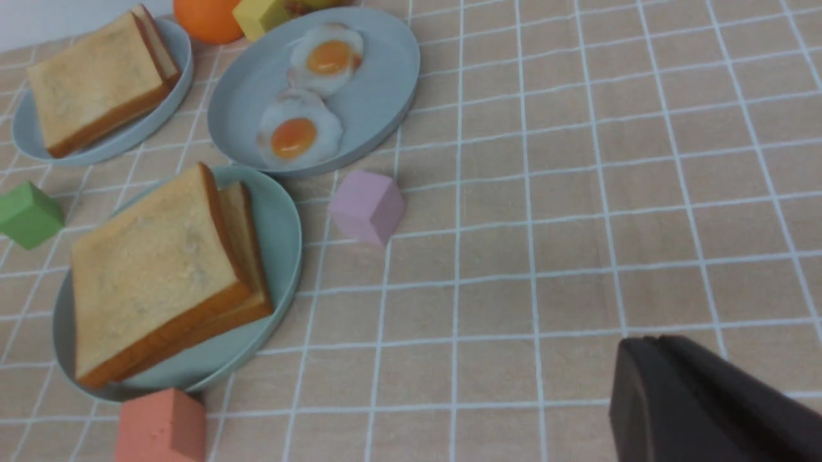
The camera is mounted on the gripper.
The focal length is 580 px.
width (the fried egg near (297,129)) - 6.6 cm.
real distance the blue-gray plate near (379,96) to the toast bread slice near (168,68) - 21.2 cm.
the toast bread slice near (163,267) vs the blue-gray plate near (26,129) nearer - The toast bread slice.
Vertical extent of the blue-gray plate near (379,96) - 2.0 cm.
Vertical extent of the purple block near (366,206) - 3.4 cm.
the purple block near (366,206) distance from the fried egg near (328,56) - 20.1 cm.
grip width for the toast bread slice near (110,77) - 11.6 cm.
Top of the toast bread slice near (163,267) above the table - 5.0 cm.
